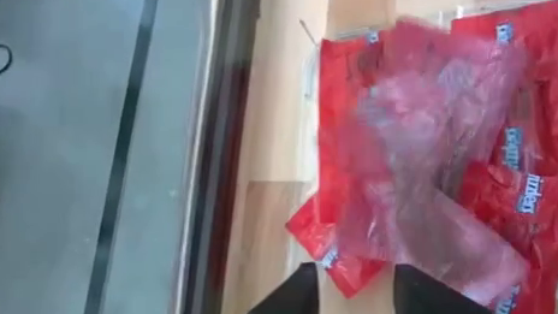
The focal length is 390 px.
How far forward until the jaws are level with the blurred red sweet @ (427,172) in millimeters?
79mm
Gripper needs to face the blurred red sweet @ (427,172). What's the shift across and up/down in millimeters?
Right 38mm and up 11mm
